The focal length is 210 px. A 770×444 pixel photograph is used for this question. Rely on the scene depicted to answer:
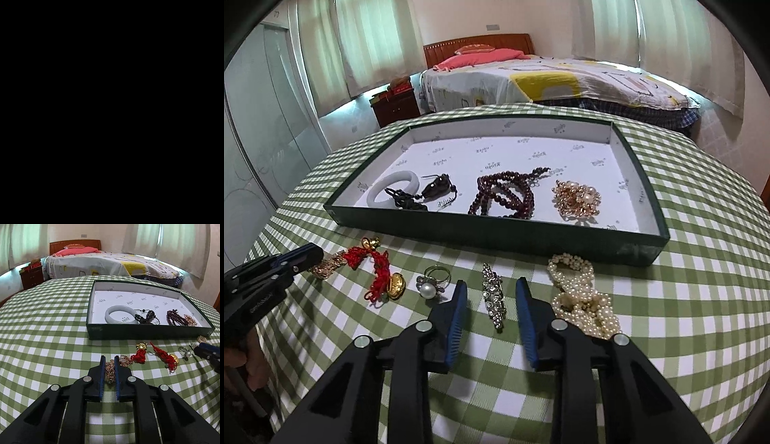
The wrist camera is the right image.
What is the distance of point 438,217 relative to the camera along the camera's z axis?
0.141 meters

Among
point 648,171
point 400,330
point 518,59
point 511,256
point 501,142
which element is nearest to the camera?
point 400,330

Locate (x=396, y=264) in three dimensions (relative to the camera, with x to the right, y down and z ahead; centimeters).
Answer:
(-7.8, 2.4, 16.2)

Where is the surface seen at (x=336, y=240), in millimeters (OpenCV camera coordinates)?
(-181, 7, 197)

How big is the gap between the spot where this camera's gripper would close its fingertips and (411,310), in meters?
0.058

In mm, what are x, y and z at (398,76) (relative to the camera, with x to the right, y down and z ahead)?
(-993, -1724, 1619)

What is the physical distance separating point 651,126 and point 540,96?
308 millimetres

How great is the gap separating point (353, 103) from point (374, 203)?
8.175ft

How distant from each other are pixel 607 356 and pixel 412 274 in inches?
5.54

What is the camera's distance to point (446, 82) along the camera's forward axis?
948mm

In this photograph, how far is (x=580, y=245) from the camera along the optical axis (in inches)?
4.93

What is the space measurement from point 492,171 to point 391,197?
0.401 feet

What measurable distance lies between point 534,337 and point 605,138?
283 mm

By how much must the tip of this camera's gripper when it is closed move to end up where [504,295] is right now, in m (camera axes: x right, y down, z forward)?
(0.008, 0.003, 0.003)

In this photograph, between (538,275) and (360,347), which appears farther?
(538,275)

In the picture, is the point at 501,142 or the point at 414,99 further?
the point at 414,99

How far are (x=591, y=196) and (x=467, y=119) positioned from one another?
22.5 cm

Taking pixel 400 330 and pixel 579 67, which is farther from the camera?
pixel 579 67

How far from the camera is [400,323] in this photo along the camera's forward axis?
12.7cm

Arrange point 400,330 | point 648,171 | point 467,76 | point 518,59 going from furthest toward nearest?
point 518,59, point 467,76, point 648,171, point 400,330

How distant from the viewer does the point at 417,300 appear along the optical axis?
138 mm

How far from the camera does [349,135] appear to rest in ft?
6.174

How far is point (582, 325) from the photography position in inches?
3.90

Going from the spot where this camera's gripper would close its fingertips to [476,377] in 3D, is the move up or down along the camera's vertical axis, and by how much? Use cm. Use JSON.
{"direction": "down", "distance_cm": 4.4}

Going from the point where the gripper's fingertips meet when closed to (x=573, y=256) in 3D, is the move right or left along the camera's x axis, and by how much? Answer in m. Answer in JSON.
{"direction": "right", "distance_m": 0.055}

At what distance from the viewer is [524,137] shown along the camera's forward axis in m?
0.277

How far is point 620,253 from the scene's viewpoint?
0.121 m
